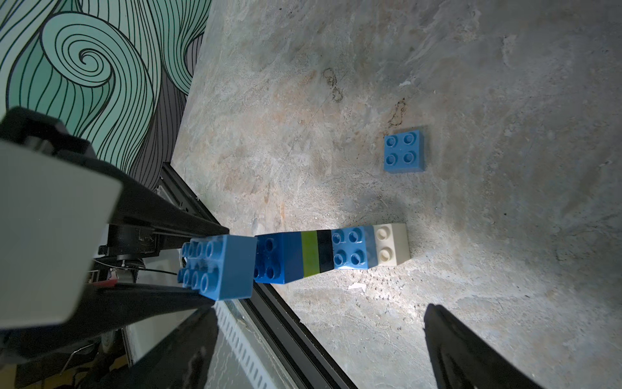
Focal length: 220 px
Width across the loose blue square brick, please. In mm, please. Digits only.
33

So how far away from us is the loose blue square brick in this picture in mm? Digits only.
195

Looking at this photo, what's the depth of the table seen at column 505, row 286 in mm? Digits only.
161

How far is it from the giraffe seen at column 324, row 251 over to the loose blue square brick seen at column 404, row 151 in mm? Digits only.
108

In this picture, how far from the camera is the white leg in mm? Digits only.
179

